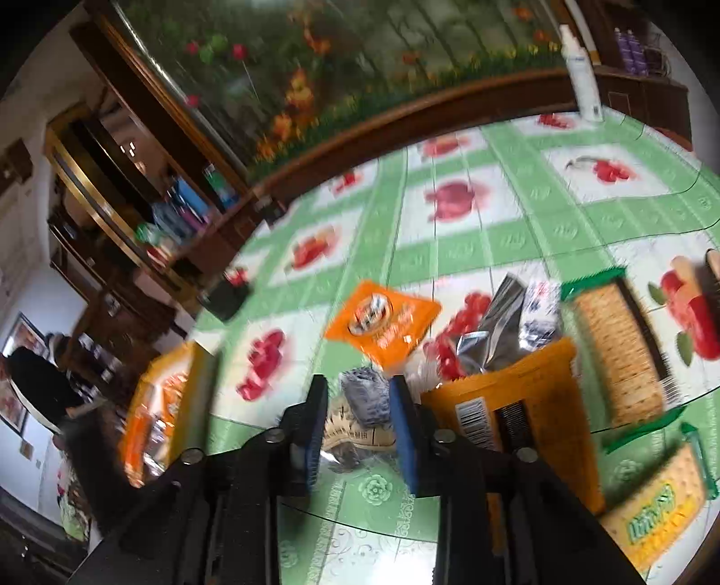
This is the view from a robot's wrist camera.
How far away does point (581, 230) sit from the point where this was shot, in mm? 171 millimeters.
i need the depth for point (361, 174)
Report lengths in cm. 49.9 centimeters.
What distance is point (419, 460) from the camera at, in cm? 7.0 centimeters.
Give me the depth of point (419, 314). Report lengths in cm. 20.4 centimeters.
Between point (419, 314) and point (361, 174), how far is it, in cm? 40.2 centimeters.
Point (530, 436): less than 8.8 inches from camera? Yes.
